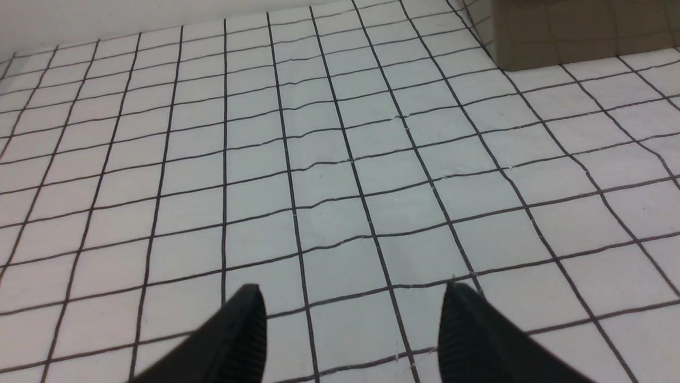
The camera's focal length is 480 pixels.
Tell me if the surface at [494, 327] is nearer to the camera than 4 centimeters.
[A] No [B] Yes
A
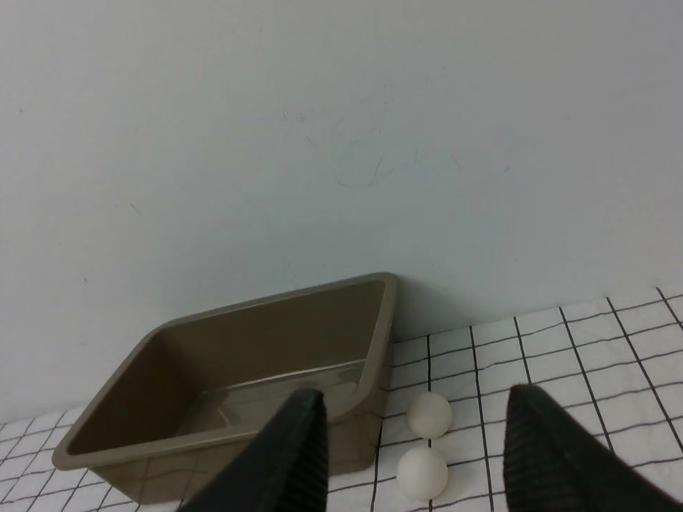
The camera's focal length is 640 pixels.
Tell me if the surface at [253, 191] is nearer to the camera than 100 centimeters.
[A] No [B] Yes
B
